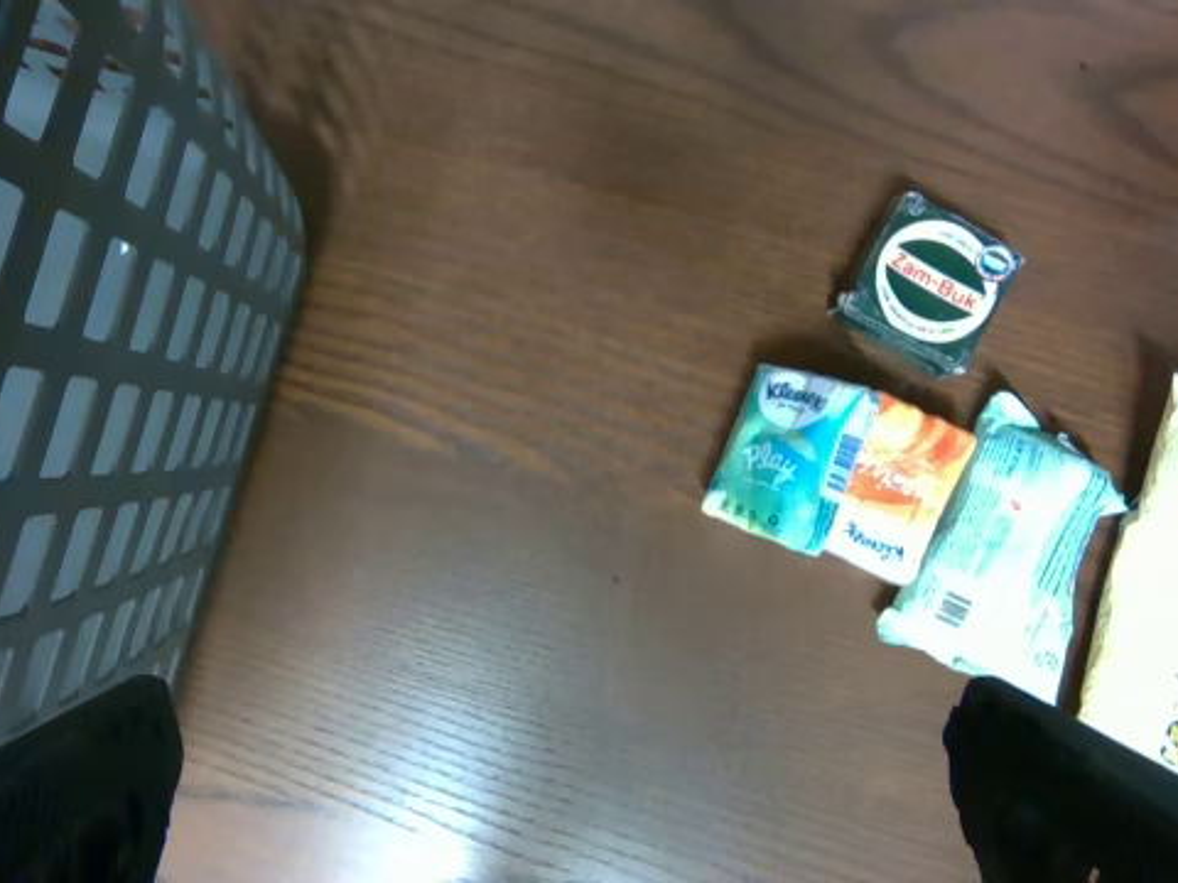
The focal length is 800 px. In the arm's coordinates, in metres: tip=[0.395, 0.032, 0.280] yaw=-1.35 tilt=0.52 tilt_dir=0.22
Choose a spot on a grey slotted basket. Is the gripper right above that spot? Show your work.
Grey slotted basket: at (1, 513)
Where the gripper would land: (553, 552)
Gap right in the picture ≈ -0.132 m
Gap up in the picture ≈ 0.021 m
Picture right, in the arm's axes = (cos(yaw), sin(yaw)) = (cos(-1.35), sin(-1.35)) = (0.219, -0.976)
Picture up, in the arm's axes = (-sin(yaw), cos(yaw)) = (0.976, 0.219)
Move = gap right * picture right + gap up * picture up = -0.132 * (0.219, -0.976) + 0.021 * (0.976, 0.219) = (-0.008, 0.133) m
Goal = tip + move = (0.395, 0.032) + (-0.008, 0.133) = (0.387, 0.165) m
Length of the move = sqrt((-0.008)^2 + 0.133^2) = 0.133 m
Lined up (within 0.02 m)? 0.133 >= 0.02, so no
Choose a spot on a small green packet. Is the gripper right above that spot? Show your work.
Small green packet: at (938, 268)
Where the gripper would land: (553, 552)
Gap right in the picture ≈ 0.174 m
Gap up in the picture ≈ 0.130 m
Picture right, in the arm's axes = (cos(yaw), sin(yaw)) = (cos(-1.35), sin(-1.35)) = (0.219, -0.976)
Picture up, in the arm's axes = (-sin(yaw), cos(yaw)) = (0.976, 0.219)
Move = gap right * picture right + gap up * picture up = 0.174 * (0.219, -0.976) + 0.130 * (0.976, 0.219) = (0.165, -0.141) m
Goal = tip + move = (0.395, 0.032) + (0.165, -0.141) = (0.560, -0.109) m
Length of the move = sqrt(0.165^2 + (-0.141)^2) = 0.217 m
Lined up (within 0.02 m)? 0.217 >= 0.02, so no
